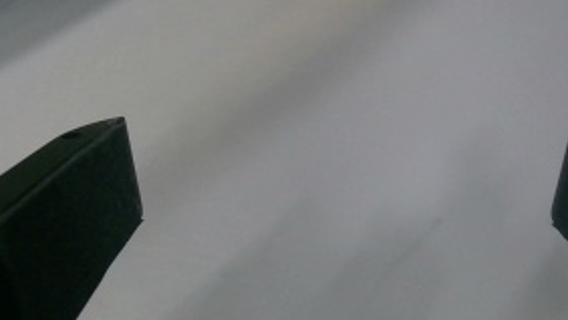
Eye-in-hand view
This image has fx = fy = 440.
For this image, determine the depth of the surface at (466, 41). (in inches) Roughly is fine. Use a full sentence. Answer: In this image, the depth of the surface at (466, 41) is roughly 6 inches.
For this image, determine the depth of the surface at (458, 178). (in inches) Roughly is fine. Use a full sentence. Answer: In this image, the depth of the surface at (458, 178) is roughly 5 inches.
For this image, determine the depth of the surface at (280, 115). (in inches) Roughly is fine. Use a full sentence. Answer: In this image, the depth of the surface at (280, 115) is roughly 6 inches.
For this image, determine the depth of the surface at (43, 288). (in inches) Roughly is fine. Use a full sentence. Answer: In this image, the depth of the surface at (43, 288) is roughly 3 inches.
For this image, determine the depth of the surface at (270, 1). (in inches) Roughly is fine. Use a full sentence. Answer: In this image, the depth of the surface at (270, 1) is roughly 7 inches.
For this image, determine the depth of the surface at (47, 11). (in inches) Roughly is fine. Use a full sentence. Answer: In this image, the depth of the surface at (47, 11) is roughly 8 inches.
